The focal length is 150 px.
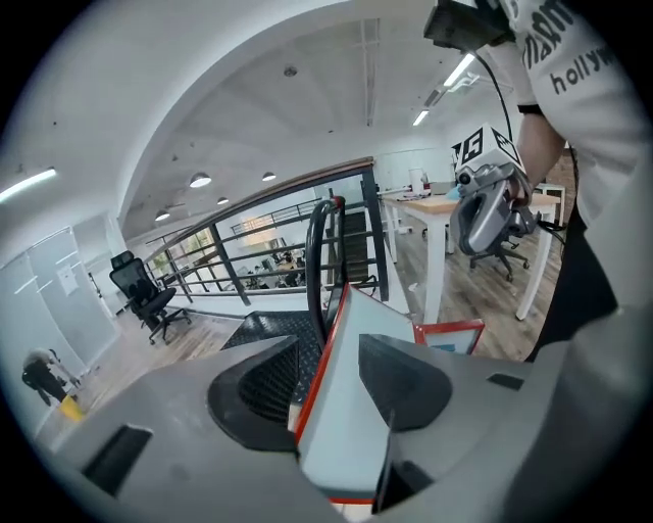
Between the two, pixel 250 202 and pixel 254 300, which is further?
pixel 254 300

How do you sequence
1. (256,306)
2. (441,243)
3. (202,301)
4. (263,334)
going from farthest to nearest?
(202,301), (256,306), (263,334), (441,243)

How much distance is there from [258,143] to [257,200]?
507.0 centimetres

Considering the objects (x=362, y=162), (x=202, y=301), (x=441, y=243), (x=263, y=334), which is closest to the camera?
(x=441, y=243)

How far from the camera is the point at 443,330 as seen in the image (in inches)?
12.04

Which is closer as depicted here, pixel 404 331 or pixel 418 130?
pixel 404 331

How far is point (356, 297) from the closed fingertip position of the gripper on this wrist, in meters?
0.240

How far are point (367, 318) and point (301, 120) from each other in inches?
227.25

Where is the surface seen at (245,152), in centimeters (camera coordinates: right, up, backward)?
(-290.5, 373.4, -428.5)

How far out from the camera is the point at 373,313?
1.081 feet

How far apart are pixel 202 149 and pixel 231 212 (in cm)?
418.5

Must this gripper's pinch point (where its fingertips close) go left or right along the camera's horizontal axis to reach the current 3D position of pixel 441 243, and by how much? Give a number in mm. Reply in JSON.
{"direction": "right", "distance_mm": 415}

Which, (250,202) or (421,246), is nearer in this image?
(250,202)

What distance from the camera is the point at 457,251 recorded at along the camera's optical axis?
5.217 feet

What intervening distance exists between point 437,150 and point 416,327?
23.995 feet

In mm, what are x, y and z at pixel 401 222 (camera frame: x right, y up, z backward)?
(1749, 946, -3508)

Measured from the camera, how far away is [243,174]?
17.276ft

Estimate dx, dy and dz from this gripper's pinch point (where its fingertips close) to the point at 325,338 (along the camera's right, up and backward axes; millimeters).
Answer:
(-17, -126, -224)

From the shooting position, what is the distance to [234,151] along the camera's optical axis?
389.5cm

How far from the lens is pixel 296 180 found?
84.0cm

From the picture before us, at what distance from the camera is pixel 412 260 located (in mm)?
1689

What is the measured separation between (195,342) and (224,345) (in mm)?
752

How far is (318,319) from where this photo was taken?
0.307 metres

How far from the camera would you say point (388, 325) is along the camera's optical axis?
0.321m

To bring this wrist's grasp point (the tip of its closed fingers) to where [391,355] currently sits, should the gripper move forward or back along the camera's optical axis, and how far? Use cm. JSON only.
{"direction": "back", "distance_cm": 4.2}

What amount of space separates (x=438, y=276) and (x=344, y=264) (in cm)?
43.6

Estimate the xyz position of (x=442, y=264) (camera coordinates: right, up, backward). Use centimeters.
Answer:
(45.2, -1.3, -54.1)
